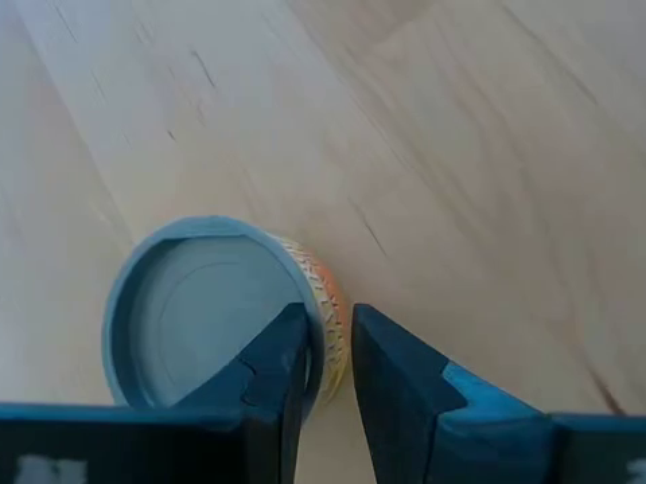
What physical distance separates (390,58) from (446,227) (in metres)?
0.054

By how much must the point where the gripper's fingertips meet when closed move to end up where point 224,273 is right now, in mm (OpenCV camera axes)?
(-28, -11, 9)

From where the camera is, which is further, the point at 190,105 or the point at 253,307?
the point at 190,105

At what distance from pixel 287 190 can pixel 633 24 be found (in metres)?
0.101

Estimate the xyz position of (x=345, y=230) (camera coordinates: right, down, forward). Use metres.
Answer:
(0.006, -0.003, 0.134)

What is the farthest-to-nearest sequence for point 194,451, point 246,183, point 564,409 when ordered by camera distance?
point 246,183 → point 564,409 → point 194,451

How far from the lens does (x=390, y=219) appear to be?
0.130 m

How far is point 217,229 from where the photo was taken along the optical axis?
4.51 inches

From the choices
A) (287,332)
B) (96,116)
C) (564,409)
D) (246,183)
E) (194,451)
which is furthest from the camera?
(96,116)

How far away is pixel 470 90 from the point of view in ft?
0.417

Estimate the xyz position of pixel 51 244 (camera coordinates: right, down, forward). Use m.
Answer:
(-0.110, 0.001, 0.167)

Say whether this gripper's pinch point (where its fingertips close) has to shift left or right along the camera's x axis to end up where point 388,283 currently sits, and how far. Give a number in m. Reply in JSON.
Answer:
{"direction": "right", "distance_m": 0.018}

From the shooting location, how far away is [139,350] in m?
0.123

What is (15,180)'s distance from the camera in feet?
0.576

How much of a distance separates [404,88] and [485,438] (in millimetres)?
109

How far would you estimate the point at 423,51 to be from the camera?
0.432 feet

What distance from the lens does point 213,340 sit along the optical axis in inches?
4.73

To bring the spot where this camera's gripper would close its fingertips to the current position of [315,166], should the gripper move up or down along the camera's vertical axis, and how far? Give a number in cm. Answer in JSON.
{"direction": "up", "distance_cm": 4.4}

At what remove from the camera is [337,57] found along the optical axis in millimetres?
139

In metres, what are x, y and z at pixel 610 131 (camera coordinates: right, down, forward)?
(0.073, -0.028, 0.117)

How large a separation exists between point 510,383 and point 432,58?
0.308 ft

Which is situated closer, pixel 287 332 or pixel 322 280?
pixel 287 332

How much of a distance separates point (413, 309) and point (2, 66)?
0.205 meters

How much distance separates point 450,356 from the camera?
123 millimetres

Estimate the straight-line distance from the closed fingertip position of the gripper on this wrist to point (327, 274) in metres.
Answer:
0.022

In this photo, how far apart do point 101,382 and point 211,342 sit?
0.066 m
